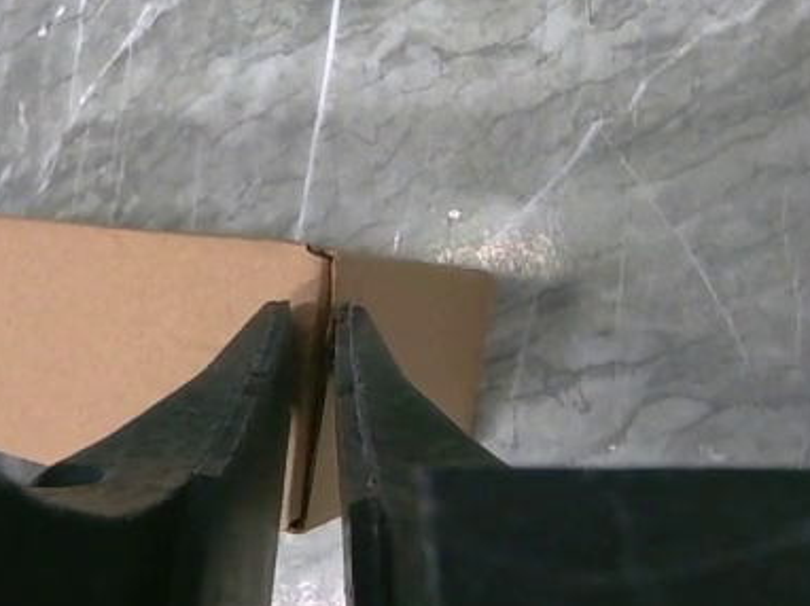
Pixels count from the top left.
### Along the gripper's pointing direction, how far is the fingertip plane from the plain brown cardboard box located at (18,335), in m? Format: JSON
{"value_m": 0.015}

